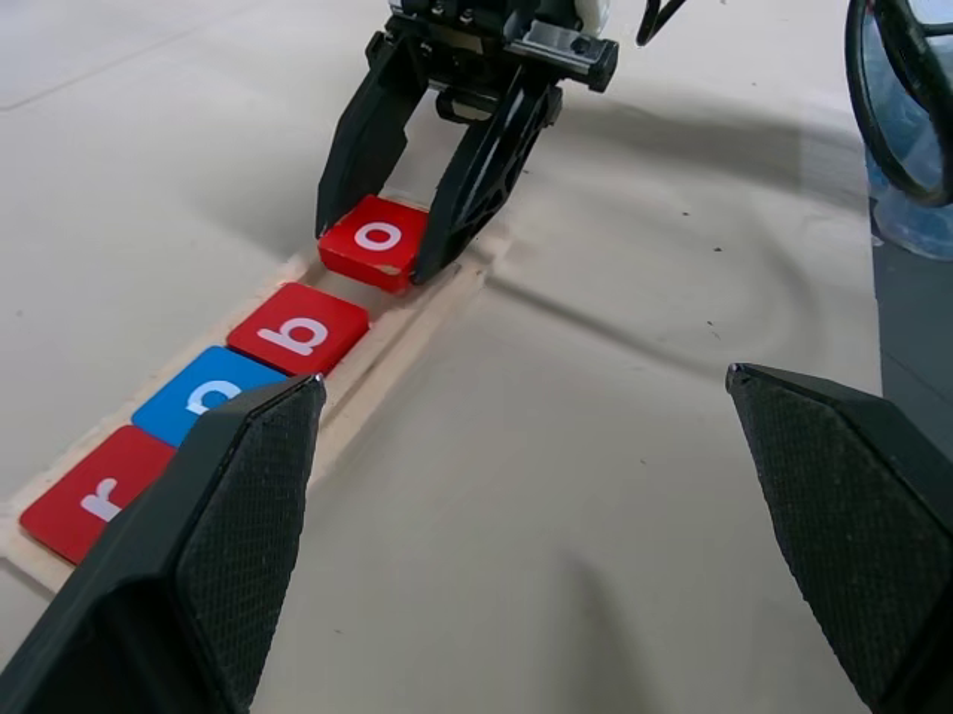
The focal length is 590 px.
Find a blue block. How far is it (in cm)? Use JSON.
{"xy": [219, 372], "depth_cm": 16.3}
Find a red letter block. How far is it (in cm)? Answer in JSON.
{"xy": [373, 246], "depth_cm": 18.4}
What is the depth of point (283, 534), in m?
0.083
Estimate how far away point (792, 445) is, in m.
0.085
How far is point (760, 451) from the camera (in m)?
0.095
